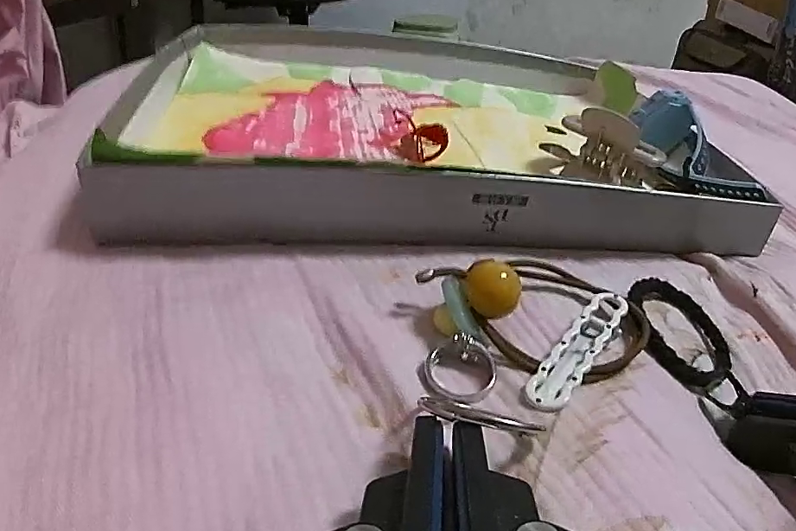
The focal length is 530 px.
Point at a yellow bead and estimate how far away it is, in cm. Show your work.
Position in the image: (488, 285)
Edge pixels: (491, 260), (491, 318)
Apparent size = 318 - 260 = 58 px
Real size ≈ 1.8 cm
Depth = focal length × real size / apparent size = 530 × 1.8 / 58 = 16.4 cm
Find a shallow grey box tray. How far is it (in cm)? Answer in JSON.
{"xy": [133, 204], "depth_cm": 16.9}
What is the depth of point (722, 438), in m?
0.147
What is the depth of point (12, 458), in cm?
9.7
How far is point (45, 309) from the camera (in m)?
0.145
